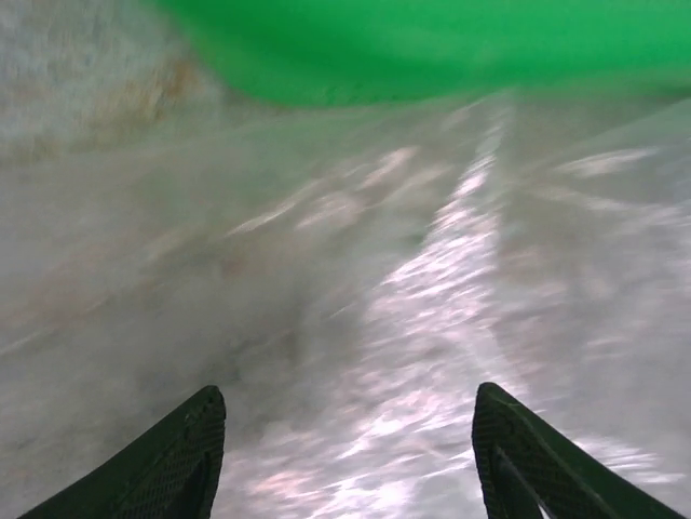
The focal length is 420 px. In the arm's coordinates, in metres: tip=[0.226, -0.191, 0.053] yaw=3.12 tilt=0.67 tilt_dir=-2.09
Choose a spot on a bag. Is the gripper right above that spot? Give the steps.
Bag: pixel (432, 271)
Going straight down, the gripper lands at: (299, 374)
Offset right in the picture ≈ 0.049 m
Offset up in the picture ≈ 0.035 m
Picture right, in the arm's axes = (cos(yaw), sin(yaw)) = (cos(3.12), sin(3.12)) = (-1.000, 0.022)
Picture up, in the arm's axes = (-sin(yaw), cos(yaw)) = (-0.022, -1.000)
Move = offset right * picture right + offset up * picture up = 0.049 * (-1.000, 0.022) + 0.035 * (-0.022, -1.000) = (-0.050, -0.034) m
New position = tip + move = (0.226, -0.191) + (-0.050, -0.034) = (0.176, -0.225) m
Distance to move = sqrt((-0.050)^2 + (-0.034)^2) = 0.060 m
Lined up (within 0.02 m)? 0.060 >= 0.02, so no
